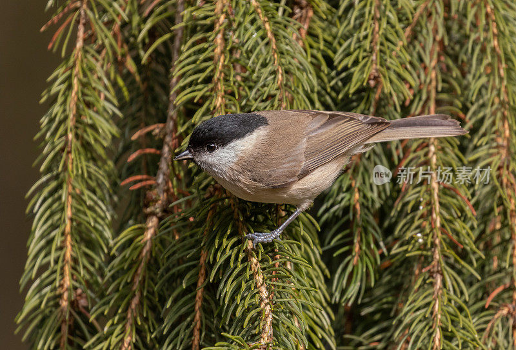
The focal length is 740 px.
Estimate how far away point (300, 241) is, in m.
0.28
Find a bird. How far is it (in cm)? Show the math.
Pixel: (295, 151)
Endpoints: (174, 158), (458, 125)
Size in pixels = √((458 - 174)² + (158 - 125)²) = 286 px
Physical size ≈ 11.4 cm
Distance from the camera = focal length · physical size / size in pixels = 740 · 11.4 / 286 = 29.5 cm
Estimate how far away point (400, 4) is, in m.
0.28
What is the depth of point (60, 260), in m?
0.27
